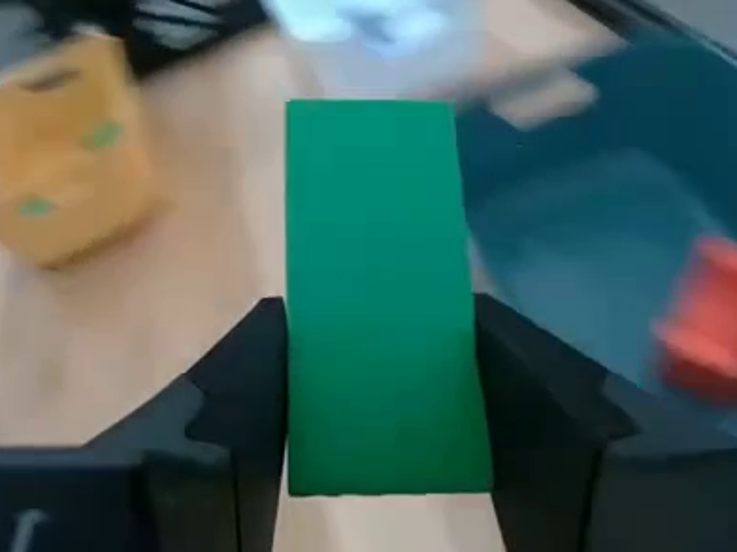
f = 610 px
Q: I'm curious how wide the green block at (387,411) is.
A: 1.1 in
Q: What's your best estimate of how long the green block at (387,411) is?
A: 2.4 in
Q: How far does the camera sit from the green block at (387,411)?
A: 3.4 in
